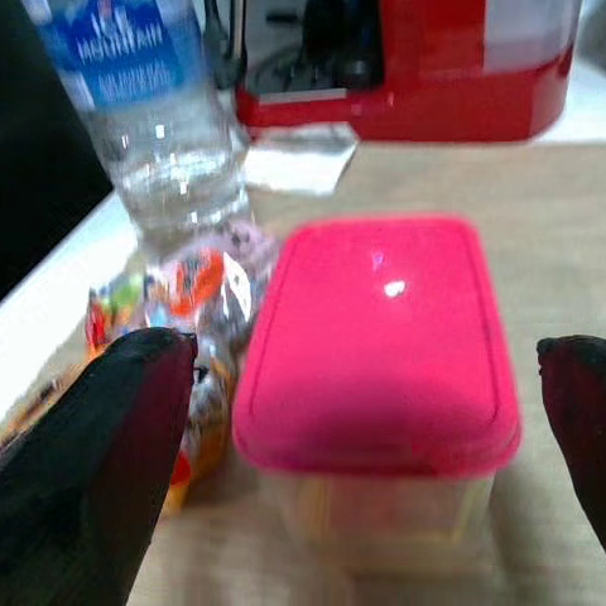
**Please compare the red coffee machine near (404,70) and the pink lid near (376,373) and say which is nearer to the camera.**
The pink lid.

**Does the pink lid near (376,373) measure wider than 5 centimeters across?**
Yes.

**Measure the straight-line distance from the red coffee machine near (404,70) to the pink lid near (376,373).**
28 centimeters.

